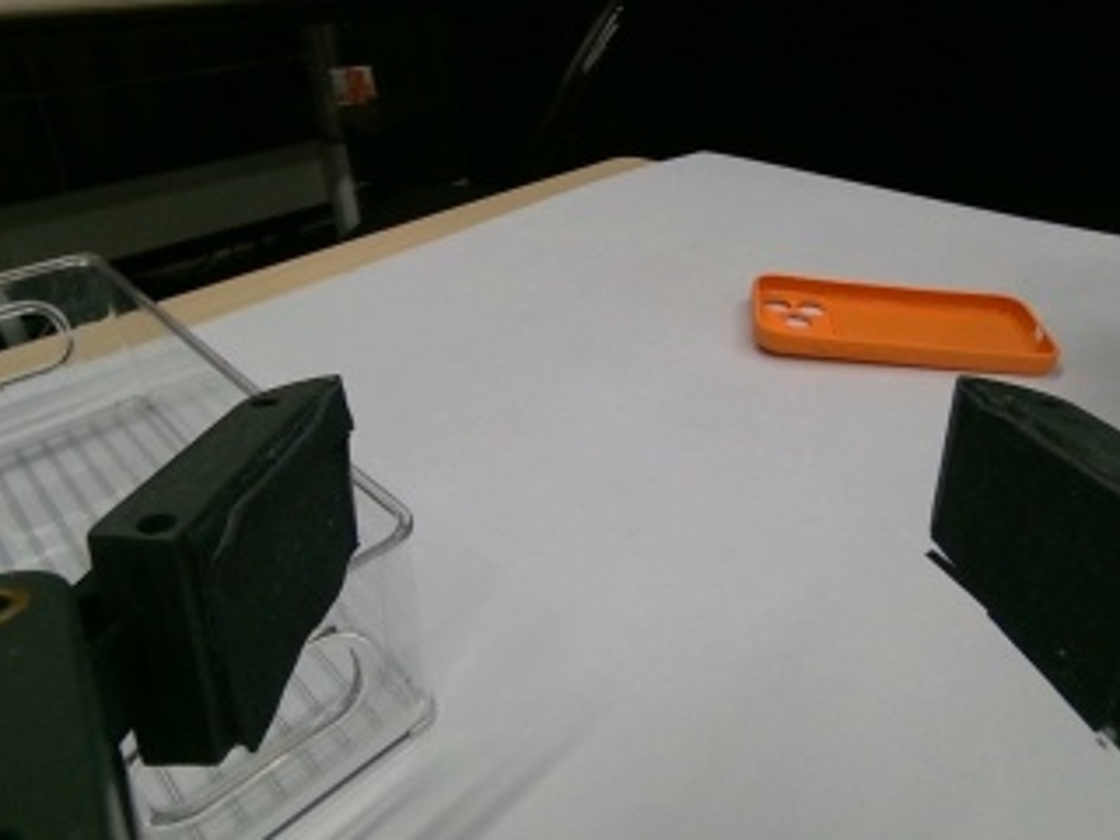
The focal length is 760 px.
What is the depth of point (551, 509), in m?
0.298
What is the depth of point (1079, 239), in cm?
54.1
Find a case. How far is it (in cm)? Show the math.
Position in the image: (904, 323)
Opposite edges: (752, 313), (1055, 341)
Apparent size = sqrt((1055 - 752)^2 + (341 - 313)^2) = 304 px
Actual size: about 15.7 cm
Depth = focal length * actual size / apparent size = 760 * 15.7 / 304 = 39.2 cm
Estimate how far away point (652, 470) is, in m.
0.319
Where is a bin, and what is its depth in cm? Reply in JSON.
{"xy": [29, 421], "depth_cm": 34.7}
